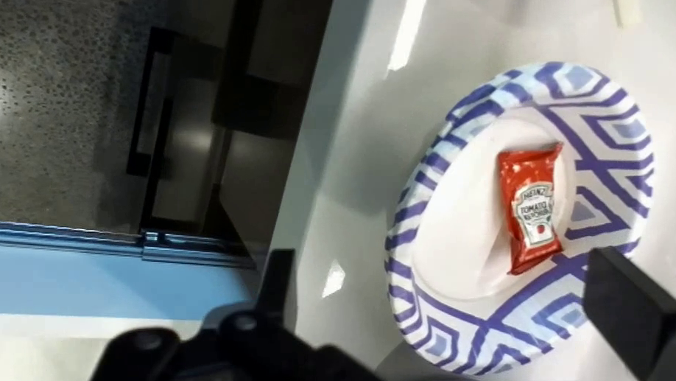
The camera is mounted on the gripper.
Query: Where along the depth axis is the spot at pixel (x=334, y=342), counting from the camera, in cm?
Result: about 26.5cm
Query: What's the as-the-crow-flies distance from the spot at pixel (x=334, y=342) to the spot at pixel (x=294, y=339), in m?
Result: about 0.167m
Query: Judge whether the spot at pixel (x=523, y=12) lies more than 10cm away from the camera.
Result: yes
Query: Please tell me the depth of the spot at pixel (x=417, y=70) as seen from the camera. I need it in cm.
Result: about 23.7cm
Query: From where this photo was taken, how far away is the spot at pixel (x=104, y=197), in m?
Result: about 1.029m
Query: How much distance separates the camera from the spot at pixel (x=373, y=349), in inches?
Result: about 10.9in
